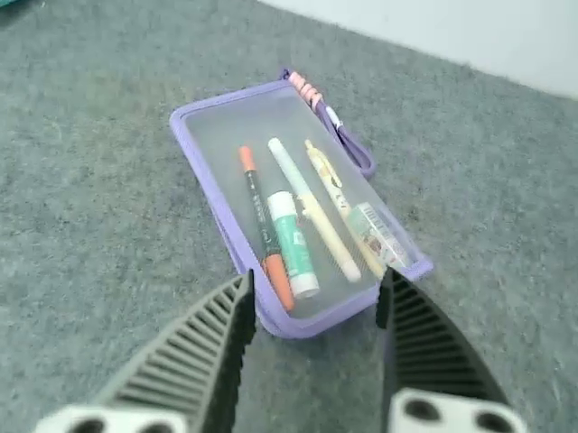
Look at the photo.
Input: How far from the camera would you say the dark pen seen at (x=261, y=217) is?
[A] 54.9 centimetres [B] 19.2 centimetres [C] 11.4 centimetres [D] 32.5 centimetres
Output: [D]
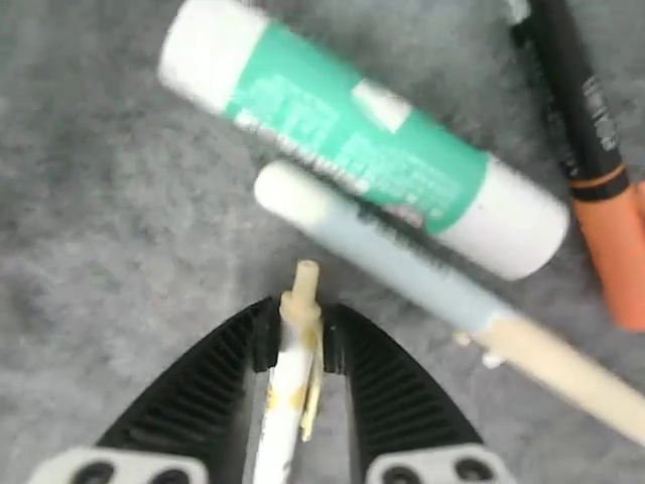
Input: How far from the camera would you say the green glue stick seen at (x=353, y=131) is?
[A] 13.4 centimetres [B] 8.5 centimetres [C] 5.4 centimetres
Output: [B]
